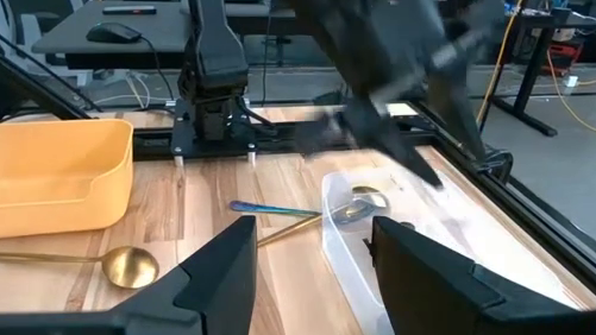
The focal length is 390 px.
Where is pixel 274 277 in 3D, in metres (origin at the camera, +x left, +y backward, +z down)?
(0.025, -0.391, 0.111)

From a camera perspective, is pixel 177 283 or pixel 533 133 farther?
pixel 533 133

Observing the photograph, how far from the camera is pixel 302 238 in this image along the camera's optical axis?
1.456 ft

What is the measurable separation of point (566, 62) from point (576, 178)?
2.04 metres

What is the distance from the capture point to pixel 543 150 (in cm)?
263.4

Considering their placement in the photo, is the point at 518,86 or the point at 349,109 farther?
the point at 518,86

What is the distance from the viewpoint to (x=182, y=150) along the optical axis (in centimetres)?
55.3

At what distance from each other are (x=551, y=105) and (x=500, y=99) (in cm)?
46.8

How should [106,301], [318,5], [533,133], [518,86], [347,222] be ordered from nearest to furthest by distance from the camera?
[318,5] → [106,301] → [347,222] → [533,133] → [518,86]

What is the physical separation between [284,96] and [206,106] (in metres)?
2.54

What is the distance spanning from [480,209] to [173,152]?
1.398 ft

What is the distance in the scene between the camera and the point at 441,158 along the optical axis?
0.62 meters

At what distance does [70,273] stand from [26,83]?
0.26 meters

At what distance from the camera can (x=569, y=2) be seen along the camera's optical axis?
4275mm

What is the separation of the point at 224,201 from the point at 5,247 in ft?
0.79

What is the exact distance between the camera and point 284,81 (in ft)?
10.97

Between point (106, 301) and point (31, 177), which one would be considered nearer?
point (106, 301)

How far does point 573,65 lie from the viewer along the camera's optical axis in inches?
166.17

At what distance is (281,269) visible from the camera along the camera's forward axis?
0.40m

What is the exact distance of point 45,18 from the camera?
1.81 metres

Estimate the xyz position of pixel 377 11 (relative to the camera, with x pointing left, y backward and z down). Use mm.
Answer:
(-50, -246, -100)

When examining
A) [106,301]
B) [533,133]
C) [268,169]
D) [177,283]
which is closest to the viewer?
[177,283]

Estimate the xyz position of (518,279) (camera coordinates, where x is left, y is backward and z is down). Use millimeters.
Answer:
(-228, -409, 117)
